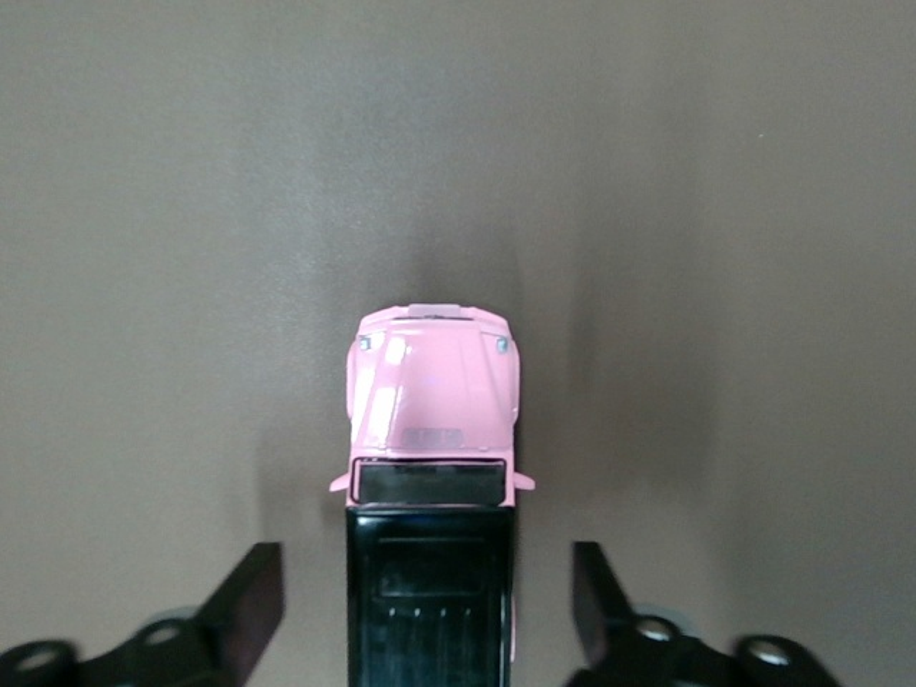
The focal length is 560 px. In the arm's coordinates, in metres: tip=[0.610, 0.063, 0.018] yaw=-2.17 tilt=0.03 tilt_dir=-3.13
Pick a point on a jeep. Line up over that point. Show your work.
Jeep: at (432, 431)
Where the gripper would land: (427, 559)
Gap right in the image ~ 0.003 m
Gap up in the image ~ 0.041 m
Image right, in the arm's axes = (cos(yaw), sin(yaw)) = (cos(-2.17), sin(-2.17)) = (-0.564, -0.826)
Image up, in the arm's axes = (-sin(yaw), cos(yaw)) = (0.826, -0.564)
Move = gap right * image right + gap up * image up = 0.003 * (-0.564, -0.826) + 0.041 * (0.826, -0.564) = (0.032, -0.026) m
New position = tip + move = (0.610, 0.063) + (0.032, -0.026) = (0.642, 0.037) m
Distance to move = sqrt(0.032**2 + (-0.026)**2) = 0.041 m
Lined up before the move (within 0.02 m)? 0.041 >= 0.02, so no
